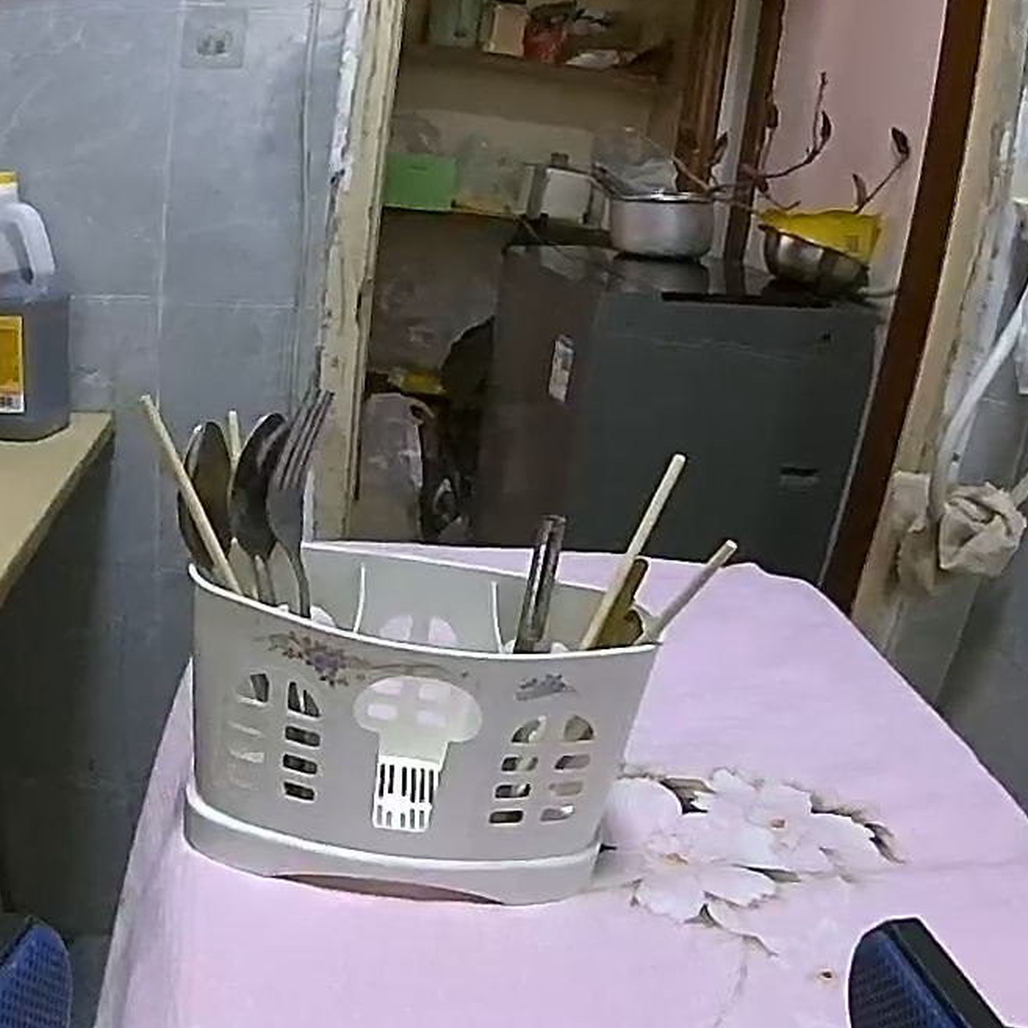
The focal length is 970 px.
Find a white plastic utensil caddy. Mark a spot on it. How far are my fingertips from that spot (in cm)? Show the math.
Where the fingertips would meet: at (459, 905), depth: about 13.1 cm
White plastic utensil caddy: at (376, 747), depth: about 36.8 cm
Ahead = object depth - fingertip depth = 36.8 - 13.1 = 23.7 cm
Right of the fingertips: about -3.2 cm
Down from the fingertips: about 0.1 cm
Distance = sqrt(ahead^2 + right^2 + down^2) = sqrt(23.7^2 + (-3.2)^2 + 0.1^2) = 23.9 cm
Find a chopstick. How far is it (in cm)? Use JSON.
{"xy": [219, 562], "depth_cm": 36.0}
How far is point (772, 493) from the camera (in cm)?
149.0
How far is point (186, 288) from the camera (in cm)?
87.1
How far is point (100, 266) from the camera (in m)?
0.84
